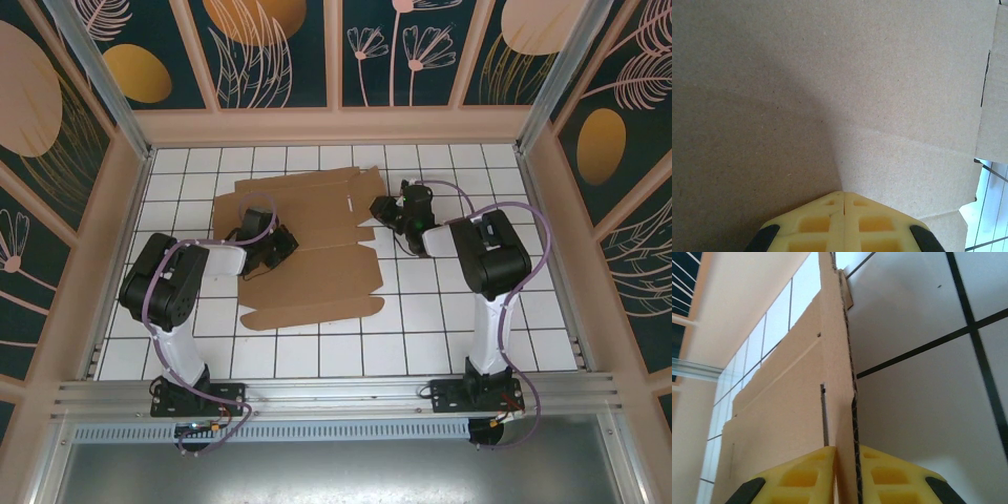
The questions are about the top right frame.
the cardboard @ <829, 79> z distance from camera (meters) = 0.08
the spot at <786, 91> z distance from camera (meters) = 0.07
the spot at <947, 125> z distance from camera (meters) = 0.16
